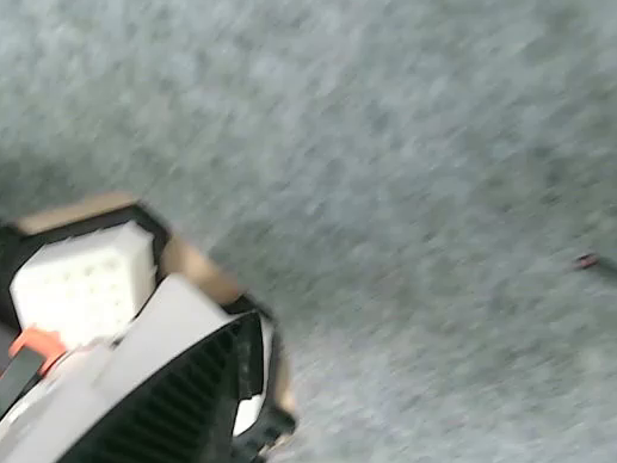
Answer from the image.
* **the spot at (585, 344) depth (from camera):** 17.4 centimeters
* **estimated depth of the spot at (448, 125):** 14.4 centimeters
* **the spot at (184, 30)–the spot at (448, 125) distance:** 7.5 centimeters
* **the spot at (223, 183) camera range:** 17.0 centimeters
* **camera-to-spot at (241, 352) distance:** 11.7 centimeters
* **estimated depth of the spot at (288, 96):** 14.9 centimeters
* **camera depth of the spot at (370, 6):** 13.2 centimeters
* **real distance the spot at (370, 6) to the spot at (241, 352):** 8.7 centimeters
